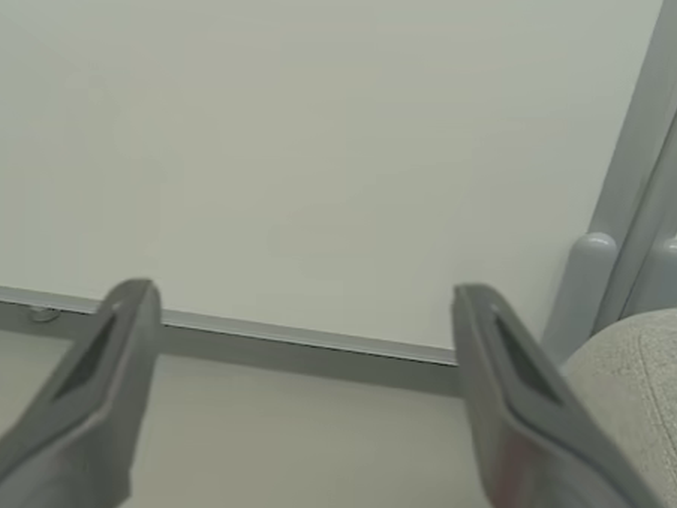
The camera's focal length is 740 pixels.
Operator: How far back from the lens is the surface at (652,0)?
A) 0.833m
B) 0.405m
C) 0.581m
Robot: C
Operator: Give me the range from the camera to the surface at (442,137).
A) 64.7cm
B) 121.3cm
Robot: A
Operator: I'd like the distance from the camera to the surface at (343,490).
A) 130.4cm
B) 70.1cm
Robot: B
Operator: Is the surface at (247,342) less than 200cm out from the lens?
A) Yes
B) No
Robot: A
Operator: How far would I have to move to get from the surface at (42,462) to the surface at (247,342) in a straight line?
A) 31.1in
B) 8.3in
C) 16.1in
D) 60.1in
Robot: A
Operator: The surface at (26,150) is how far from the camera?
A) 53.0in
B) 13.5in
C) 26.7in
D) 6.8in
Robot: C
